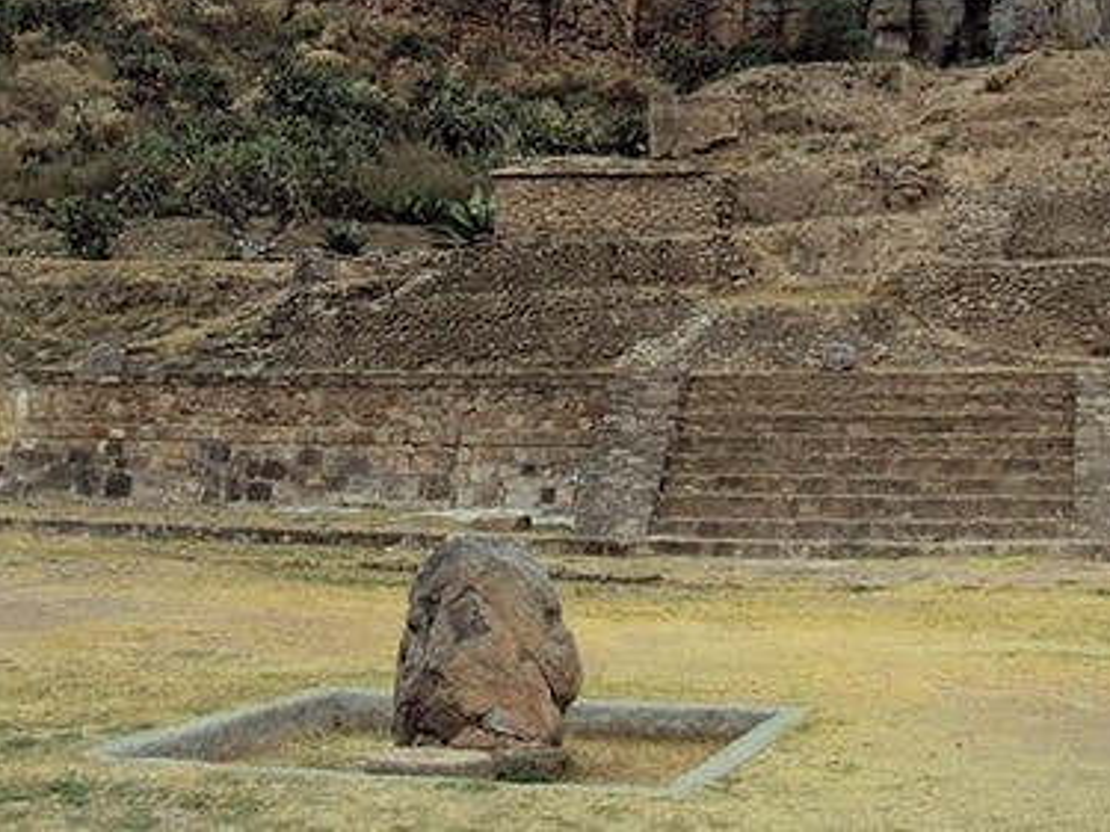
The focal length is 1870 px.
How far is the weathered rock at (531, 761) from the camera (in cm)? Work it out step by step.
Edge pixels: (494, 763), (570, 763)
Actual size ≈ 30.9 cm
Apparent size = 570 - 494 = 76 px
Depth = focal length × actual size / apparent size = 1870 × 30.9 / 76 = 760.3 cm
